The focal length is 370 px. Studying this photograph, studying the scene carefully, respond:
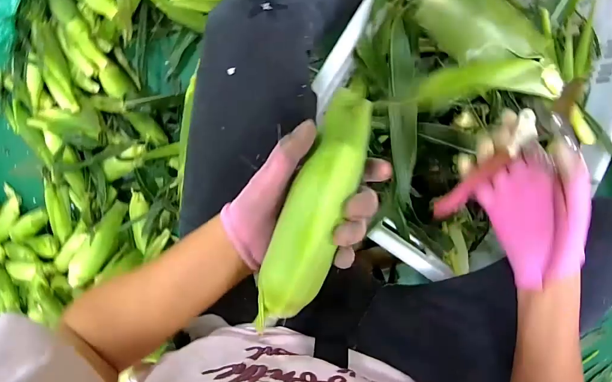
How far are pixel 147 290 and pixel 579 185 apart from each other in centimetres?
38.4

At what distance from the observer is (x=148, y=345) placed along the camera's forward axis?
30.1 centimetres

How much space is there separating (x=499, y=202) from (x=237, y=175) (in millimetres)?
260

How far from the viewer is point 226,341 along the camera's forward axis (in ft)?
0.97

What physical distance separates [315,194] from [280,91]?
0.13 metres

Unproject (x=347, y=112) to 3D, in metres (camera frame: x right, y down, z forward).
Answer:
(0.034, -0.063, 0.295)

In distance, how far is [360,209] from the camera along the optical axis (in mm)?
288

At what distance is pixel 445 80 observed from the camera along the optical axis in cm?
33.4

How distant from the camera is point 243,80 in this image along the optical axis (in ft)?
1.17

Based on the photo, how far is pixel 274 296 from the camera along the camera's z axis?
28.3 centimetres

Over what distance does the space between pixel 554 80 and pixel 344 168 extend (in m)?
0.23

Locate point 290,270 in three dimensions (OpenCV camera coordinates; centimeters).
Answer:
(-1.1, 6.2, 28.1)

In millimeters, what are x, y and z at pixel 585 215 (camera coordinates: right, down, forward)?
(237, 29, 246)

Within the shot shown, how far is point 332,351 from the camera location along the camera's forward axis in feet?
1.06

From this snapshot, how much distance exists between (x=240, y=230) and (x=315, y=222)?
0.08 meters

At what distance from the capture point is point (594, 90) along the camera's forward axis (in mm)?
486

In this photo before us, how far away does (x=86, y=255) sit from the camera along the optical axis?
26.87 inches
